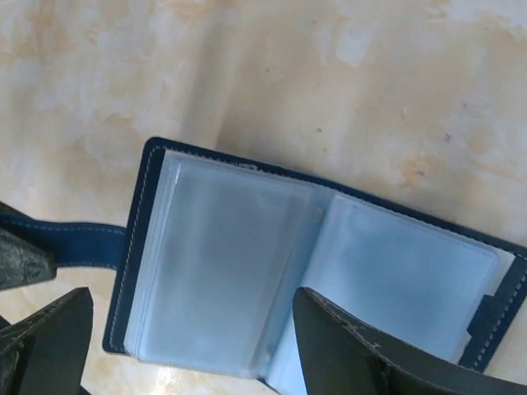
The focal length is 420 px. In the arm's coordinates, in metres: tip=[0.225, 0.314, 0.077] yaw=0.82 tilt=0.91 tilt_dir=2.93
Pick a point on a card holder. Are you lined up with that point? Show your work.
Card holder: pixel (247, 230)
Where the gripper would land if lowered vertically: (237, 278)
Offset right in the image ≈ 0.004 m
Offset up in the image ≈ 0.022 m
Image right, in the arm's axes = (cos(yaw), sin(yaw)) = (cos(0.82), sin(0.82)) = (0.682, 0.731)
Image up, in the arm's axes = (-sin(yaw), cos(yaw)) = (-0.731, 0.682)
Move = offset right × image right + offset up × image up = 0.004 × (0.682, 0.731) + 0.022 × (-0.731, 0.682) = (-0.013, 0.018) m
New position = tip + move = (0.225, 0.314) + (-0.013, 0.018) = (0.212, 0.332) m
Length of the move = √((-0.013)² + 0.018²) = 0.022 m
Lined up (within 0.02 m)? 0.022 ≥ 0.02, so no
